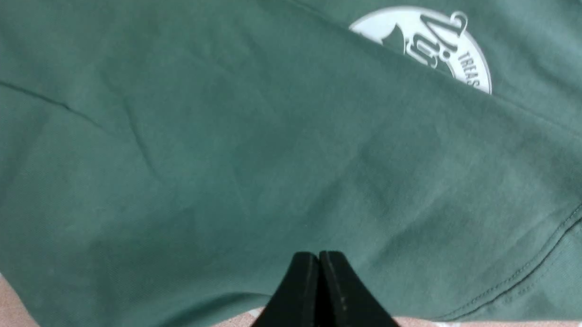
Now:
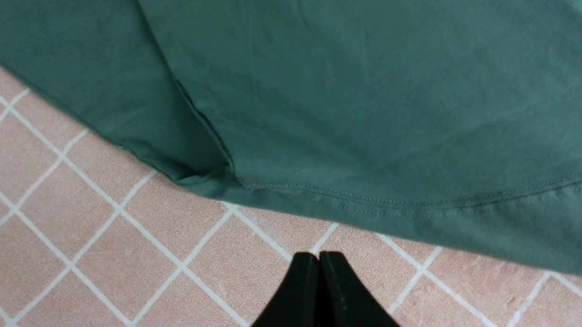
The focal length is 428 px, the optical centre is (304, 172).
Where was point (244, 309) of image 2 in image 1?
out of view
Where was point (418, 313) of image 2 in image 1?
hidden
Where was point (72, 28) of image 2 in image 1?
out of view
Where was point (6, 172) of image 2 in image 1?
out of view
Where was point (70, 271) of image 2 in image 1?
out of view
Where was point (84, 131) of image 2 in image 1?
out of view
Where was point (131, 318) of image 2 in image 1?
out of view
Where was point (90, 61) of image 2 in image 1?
out of view
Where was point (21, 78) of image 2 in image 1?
out of view
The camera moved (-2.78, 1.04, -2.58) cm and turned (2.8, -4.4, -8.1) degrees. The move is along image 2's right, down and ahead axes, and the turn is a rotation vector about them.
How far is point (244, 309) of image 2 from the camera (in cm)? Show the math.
Same point in image 1: out of view, so can't triangulate
Estimated depth ≈ 22.3 cm
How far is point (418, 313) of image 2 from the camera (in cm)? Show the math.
Same point in image 1: hidden, so can't triangulate
Estimated depth ≈ 21.3 cm
